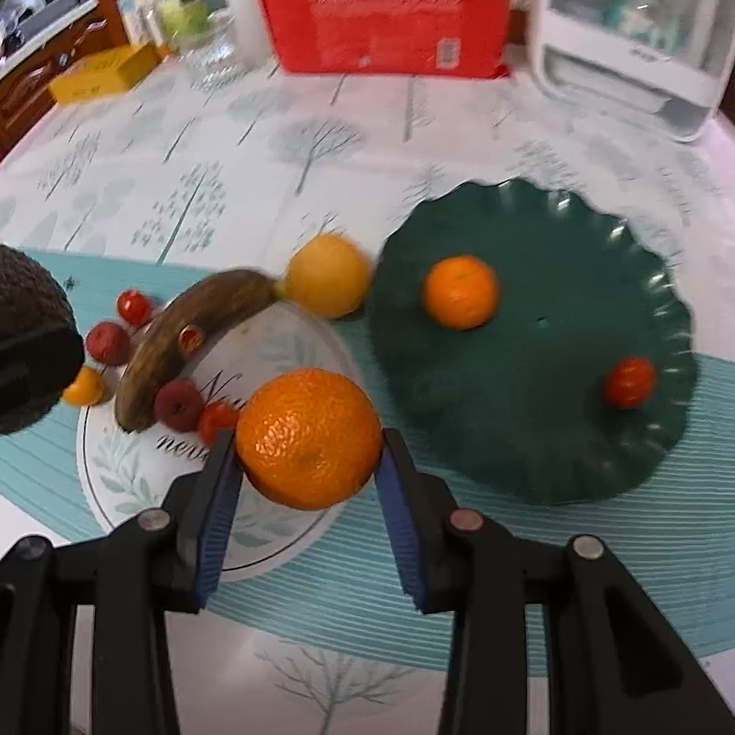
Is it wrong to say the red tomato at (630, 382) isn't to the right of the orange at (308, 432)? Yes.
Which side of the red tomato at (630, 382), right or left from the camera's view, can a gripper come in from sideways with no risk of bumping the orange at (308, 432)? Right.
